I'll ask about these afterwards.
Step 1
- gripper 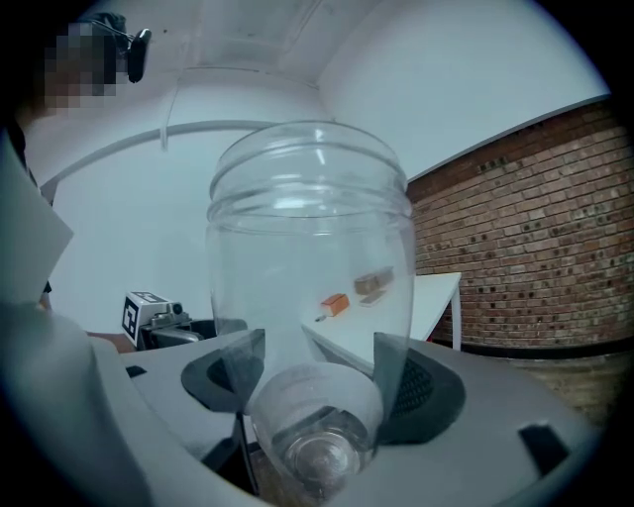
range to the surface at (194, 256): 574 mm
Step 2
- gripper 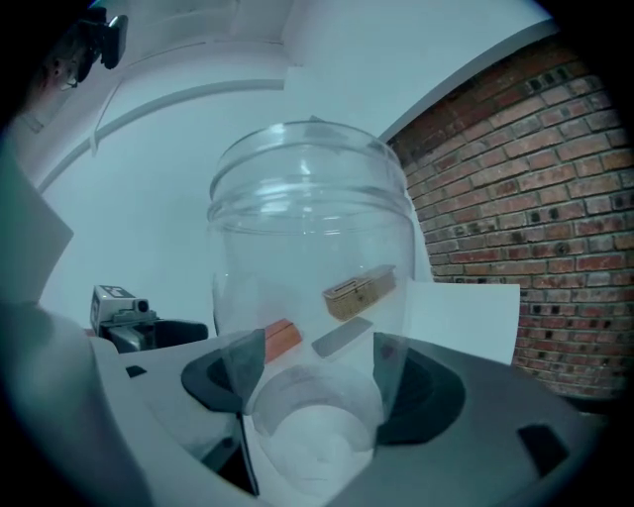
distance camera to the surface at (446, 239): 544 mm
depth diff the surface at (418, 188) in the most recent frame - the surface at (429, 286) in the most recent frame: 107 mm
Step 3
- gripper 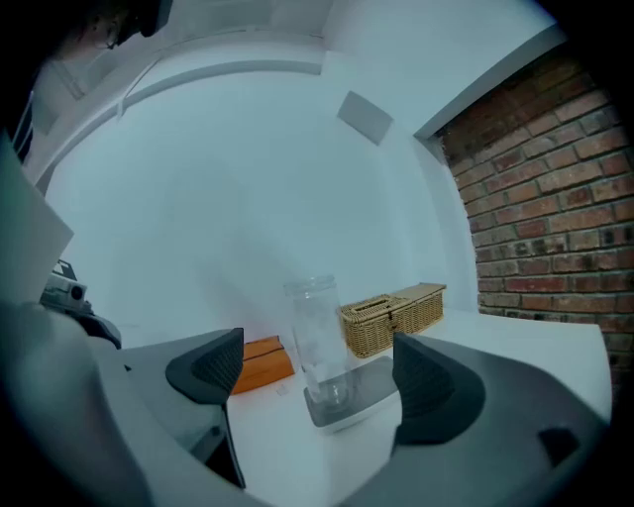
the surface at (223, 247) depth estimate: 372 mm
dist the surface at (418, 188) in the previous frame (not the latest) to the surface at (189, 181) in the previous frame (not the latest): 1002 mm
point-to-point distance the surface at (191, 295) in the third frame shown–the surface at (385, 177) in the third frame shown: 783 mm
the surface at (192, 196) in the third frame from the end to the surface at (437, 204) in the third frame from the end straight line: 1479 mm
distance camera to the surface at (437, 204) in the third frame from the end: 837 mm
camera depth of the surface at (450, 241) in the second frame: 529 mm
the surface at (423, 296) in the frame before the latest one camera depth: 437 mm
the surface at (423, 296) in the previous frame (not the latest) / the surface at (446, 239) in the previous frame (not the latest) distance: 317 mm
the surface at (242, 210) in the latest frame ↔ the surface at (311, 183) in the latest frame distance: 230 mm
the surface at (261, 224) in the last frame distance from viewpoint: 404 mm
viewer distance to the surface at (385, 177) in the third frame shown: 540 mm
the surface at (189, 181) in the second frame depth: 465 mm
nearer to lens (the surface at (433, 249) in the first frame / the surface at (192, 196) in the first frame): the surface at (192, 196) in the first frame
